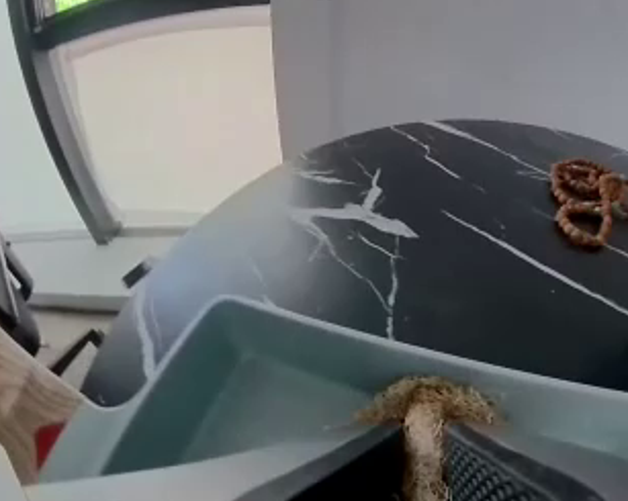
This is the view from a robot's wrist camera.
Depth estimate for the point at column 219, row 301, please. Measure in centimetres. Approx. 12.2 centimetres
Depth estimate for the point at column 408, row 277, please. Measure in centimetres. Approx. 17.2 centimetres
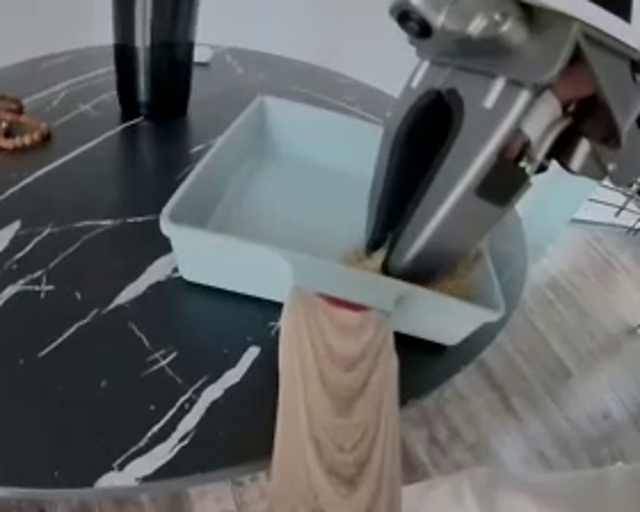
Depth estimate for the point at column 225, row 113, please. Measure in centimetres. Approx. 36.6 centimetres
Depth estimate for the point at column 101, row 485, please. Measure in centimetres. Approx. 8.8 centimetres
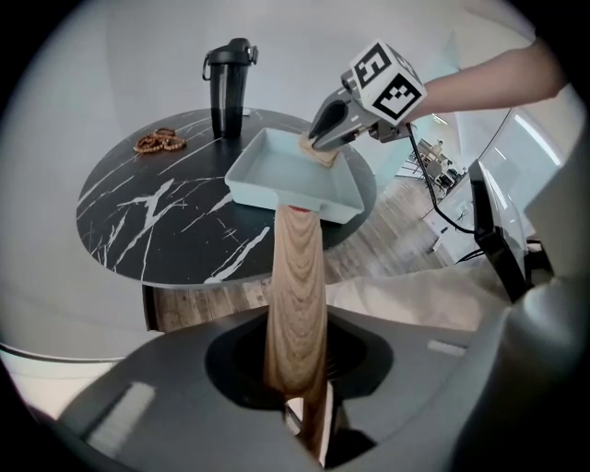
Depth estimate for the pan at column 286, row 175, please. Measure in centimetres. Approx. 22.0 centimetres
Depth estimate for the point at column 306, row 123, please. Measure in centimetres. Approx. 49.1 centimetres
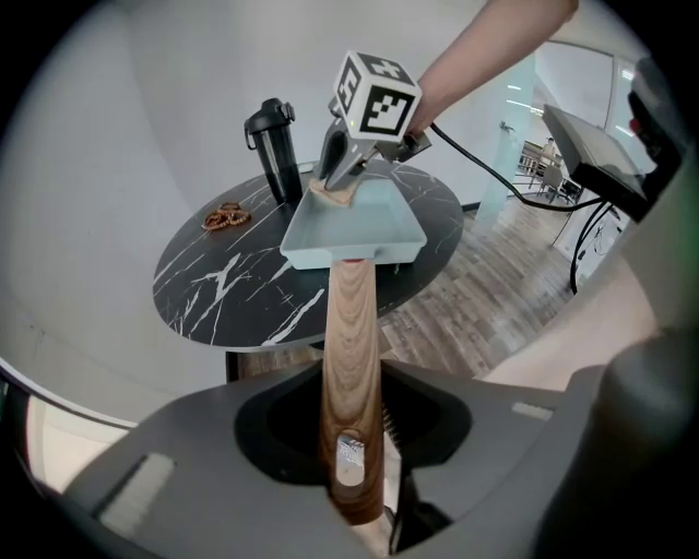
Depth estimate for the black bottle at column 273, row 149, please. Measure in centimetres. Approx. 26.3 centimetres
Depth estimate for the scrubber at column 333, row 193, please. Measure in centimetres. Approx. 26.3 centimetres
